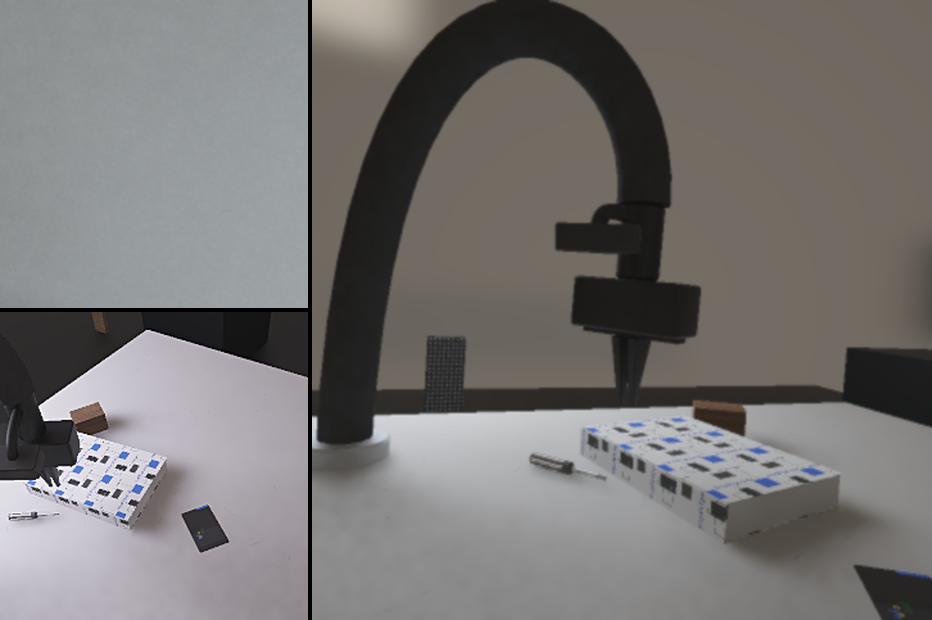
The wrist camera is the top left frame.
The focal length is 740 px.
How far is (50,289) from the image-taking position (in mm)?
232

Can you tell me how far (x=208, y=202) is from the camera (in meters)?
0.224

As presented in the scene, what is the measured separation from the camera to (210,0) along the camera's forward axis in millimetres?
221

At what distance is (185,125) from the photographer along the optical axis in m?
0.224

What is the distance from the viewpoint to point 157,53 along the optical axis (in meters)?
0.224
